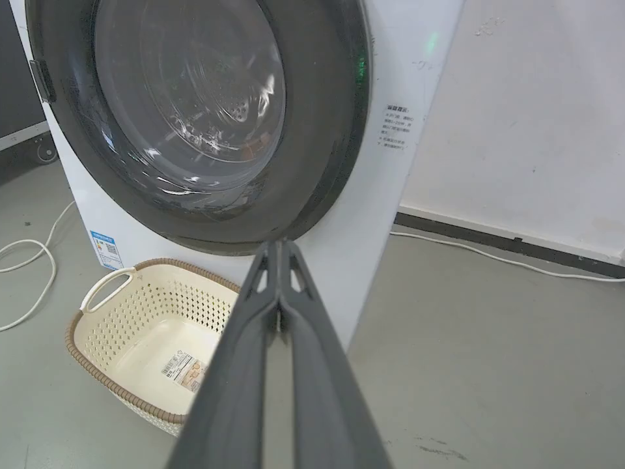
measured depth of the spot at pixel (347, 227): 45.3 centimeters.
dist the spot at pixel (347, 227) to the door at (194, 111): 28.3 centimeters.
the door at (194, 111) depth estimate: 45.3 centimeters.
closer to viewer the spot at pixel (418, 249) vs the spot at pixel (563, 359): The spot at pixel (563, 359).
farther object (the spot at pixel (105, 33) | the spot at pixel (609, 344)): The spot at pixel (609, 344).
